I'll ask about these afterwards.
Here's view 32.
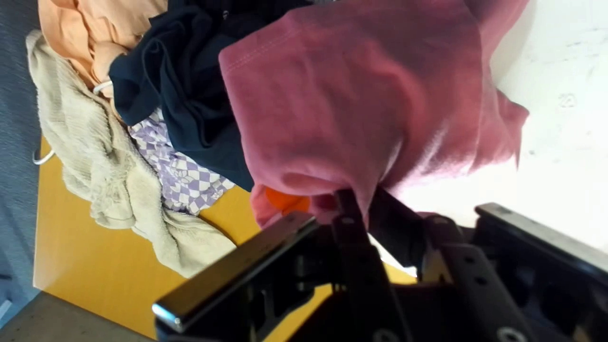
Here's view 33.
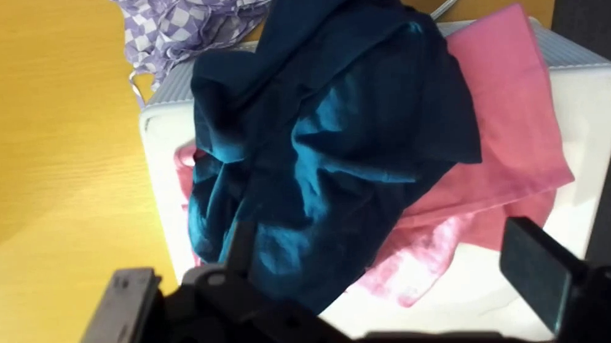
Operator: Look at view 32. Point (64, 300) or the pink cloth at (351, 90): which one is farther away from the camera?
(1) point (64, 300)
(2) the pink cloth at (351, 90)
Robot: (1)
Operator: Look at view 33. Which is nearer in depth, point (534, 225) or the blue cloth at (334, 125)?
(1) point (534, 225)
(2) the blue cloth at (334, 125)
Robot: (1)
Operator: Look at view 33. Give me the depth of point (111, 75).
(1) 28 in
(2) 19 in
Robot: (2)
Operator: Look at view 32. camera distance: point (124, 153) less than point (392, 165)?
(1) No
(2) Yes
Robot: (1)
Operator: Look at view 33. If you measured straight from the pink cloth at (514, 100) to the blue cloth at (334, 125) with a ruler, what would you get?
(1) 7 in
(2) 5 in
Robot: (2)
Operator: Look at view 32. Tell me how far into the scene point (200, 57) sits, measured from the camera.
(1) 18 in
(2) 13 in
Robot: (2)
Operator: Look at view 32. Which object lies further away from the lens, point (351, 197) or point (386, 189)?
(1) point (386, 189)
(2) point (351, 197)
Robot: (1)
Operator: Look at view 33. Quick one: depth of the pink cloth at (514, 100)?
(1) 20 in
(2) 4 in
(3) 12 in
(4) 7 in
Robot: (3)
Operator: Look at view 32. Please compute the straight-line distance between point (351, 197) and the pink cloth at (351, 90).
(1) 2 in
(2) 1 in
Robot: (1)
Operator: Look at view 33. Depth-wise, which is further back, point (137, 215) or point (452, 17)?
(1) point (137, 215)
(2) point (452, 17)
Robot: (1)
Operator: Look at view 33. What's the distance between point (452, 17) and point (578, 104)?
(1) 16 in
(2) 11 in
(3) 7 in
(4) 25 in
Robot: (3)
